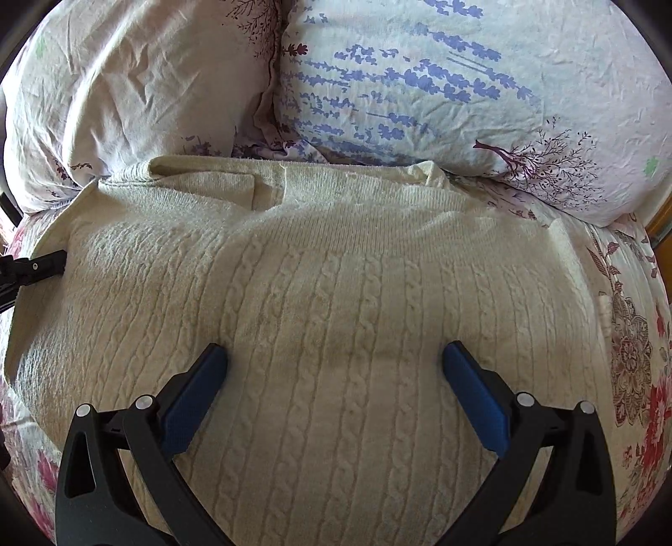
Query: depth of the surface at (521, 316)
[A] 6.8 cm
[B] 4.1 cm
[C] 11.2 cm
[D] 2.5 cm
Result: [C]
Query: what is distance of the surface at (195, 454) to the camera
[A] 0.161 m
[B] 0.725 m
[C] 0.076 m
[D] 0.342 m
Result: [C]
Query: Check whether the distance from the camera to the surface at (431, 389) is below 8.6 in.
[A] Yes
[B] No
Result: [A]
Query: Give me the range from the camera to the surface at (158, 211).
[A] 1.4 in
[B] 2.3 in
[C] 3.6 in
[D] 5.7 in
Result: [D]
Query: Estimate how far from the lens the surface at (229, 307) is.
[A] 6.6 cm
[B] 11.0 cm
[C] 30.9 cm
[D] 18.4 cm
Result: [B]
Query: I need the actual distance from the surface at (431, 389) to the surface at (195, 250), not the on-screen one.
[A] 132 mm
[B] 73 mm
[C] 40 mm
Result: [A]
